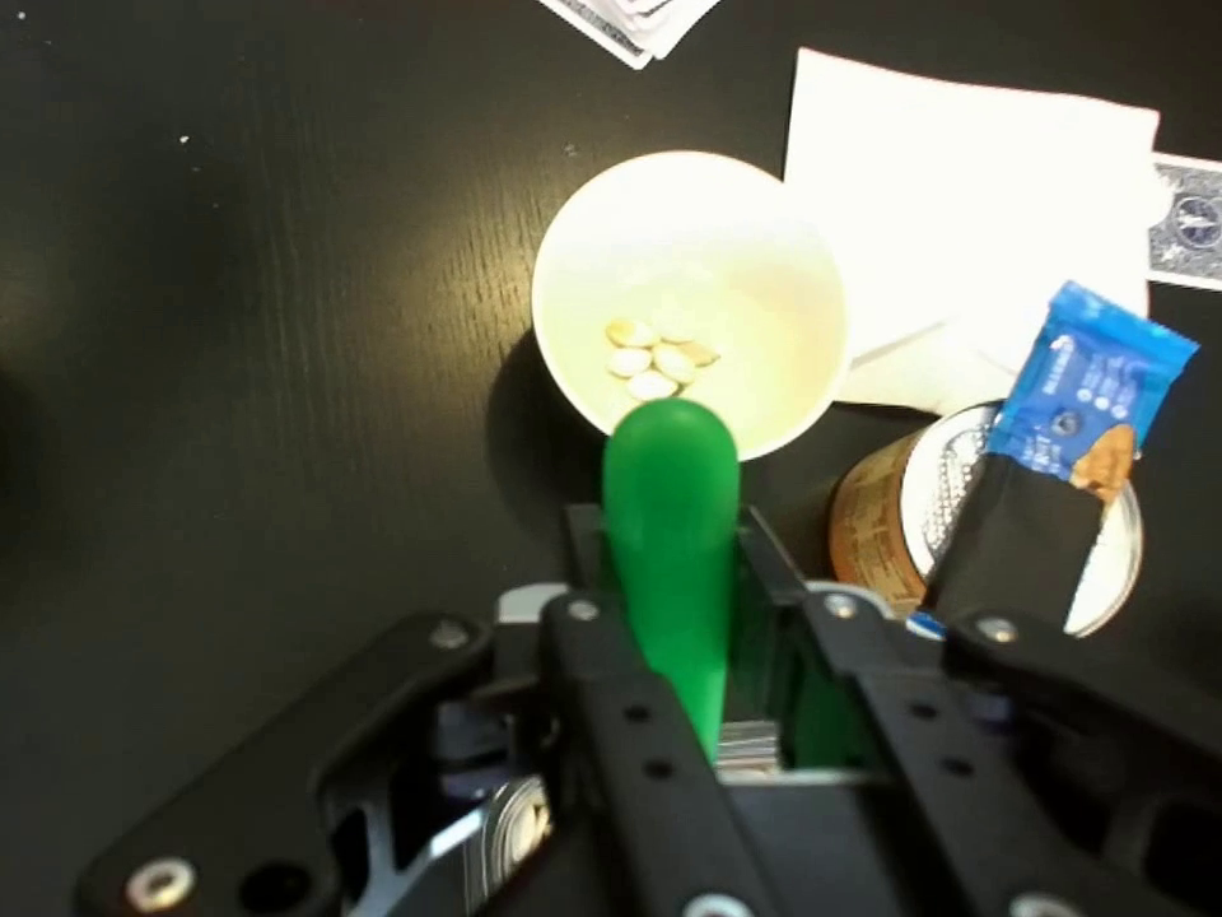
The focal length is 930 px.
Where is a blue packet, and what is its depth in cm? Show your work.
Pixel: (1108, 361)
Endpoints: (1051, 473), (1129, 313)
Size in pixels = √((1129 − 1051)² + (473 − 313)²) = 178 px
Actual size ≈ 6.3 cm
Depth = focal length × actual size ÷ size in pixels = 930 × 6.3 ÷ 178 = 32.9 cm
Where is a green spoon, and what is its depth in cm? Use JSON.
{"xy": [672, 450], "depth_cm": 14.7}
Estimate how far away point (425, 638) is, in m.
0.12
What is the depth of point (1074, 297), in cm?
31.8
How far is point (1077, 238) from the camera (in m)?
0.41
